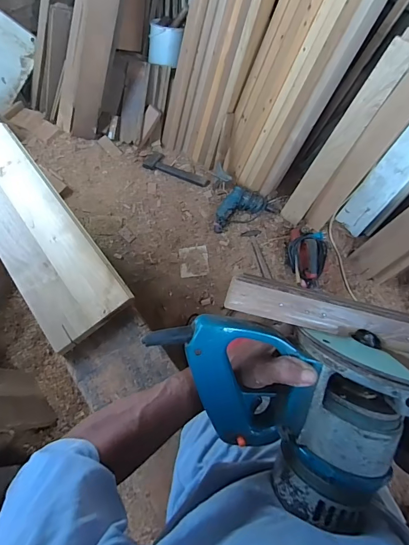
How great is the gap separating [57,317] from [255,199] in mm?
1058

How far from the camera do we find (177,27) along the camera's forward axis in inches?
58.52

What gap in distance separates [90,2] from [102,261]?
1.180 meters

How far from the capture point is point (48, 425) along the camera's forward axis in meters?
1.138

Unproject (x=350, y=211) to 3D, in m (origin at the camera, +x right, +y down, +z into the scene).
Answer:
(0.634, -0.281, 1.546)

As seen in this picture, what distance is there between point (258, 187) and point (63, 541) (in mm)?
1489

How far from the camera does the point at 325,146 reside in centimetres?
133.8

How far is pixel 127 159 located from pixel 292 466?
1537mm

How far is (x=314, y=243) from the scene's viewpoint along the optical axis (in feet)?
4.595

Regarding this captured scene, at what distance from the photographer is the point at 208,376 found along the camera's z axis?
0.393 m

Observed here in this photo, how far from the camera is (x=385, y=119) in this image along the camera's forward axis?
47.13 inches

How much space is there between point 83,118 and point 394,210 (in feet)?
4.705

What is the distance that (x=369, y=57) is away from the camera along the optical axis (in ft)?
4.181

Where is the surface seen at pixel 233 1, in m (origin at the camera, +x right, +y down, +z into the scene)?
(0.102, -0.968, 1.127)

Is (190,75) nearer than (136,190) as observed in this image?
Yes

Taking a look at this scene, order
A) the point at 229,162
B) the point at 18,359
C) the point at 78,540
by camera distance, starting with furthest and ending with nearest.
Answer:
the point at 229,162 → the point at 18,359 → the point at 78,540

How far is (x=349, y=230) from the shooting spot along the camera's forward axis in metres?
1.599

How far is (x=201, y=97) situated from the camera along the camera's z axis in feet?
4.792

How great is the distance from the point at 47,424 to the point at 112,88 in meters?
1.395

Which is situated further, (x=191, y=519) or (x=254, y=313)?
(x=254, y=313)

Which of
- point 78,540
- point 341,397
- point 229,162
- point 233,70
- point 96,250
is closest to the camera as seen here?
point 78,540

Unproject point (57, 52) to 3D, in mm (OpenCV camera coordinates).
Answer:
(-693, -1041, 1504)

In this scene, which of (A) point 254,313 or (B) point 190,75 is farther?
(B) point 190,75
